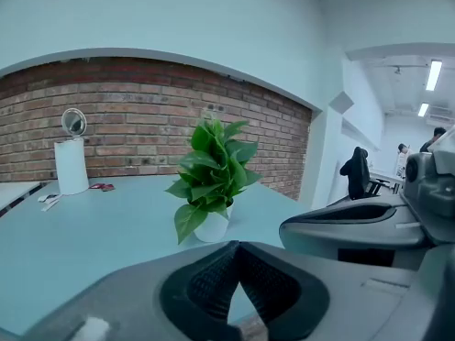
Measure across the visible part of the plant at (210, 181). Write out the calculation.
Actual size ≈ 12.0 cm
Opposite edges: (179, 167), (239, 195)
Size in the image = √((239 − 179)² + (195 − 167)²) = 66 px
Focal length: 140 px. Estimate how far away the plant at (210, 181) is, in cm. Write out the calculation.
Distance = focal length × actual size ÷ size in the image = 140 × 12.0 ÷ 66 = 25.5 cm
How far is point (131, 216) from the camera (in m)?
0.34
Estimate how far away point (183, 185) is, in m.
0.28
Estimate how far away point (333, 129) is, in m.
1.26
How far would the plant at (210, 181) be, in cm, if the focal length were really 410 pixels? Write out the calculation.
Distance = focal length × actual size ÷ size in the image = 410 × 12.0 ÷ 66 = 74.5 cm
